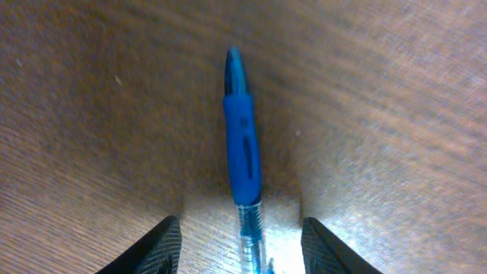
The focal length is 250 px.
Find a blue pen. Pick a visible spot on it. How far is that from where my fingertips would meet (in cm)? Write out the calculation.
Where the fingertips would meet: at (240, 226), depth ≈ 9.5 cm
Blue pen: at (242, 144), depth ≈ 8.9 cm
Forward = object depth − fingertip depth = 8.9 − 9.5 = -0.6 cm
Right of the fingertips ≈ 0.1 cm
Down from the fingertips ≈ -3.2 cm
Total distance = √(forward² + right² + down²) = √((-0.6)² + 0.1² + (-3.2)²) = 3.3 cm
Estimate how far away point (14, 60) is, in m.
0.099
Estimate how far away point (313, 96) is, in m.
0.097
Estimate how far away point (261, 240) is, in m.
0.100
